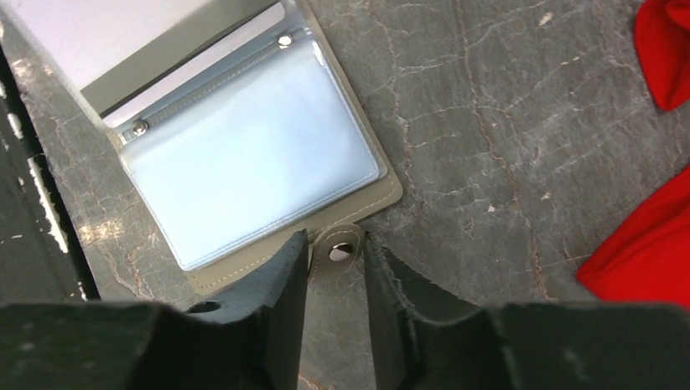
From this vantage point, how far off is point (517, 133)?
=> 154 mm
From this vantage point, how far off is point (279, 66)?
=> 141 mm
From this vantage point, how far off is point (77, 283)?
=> 175 mm
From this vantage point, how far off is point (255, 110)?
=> 144 mm
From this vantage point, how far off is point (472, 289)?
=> 170 mm
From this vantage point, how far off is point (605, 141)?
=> 154 mm
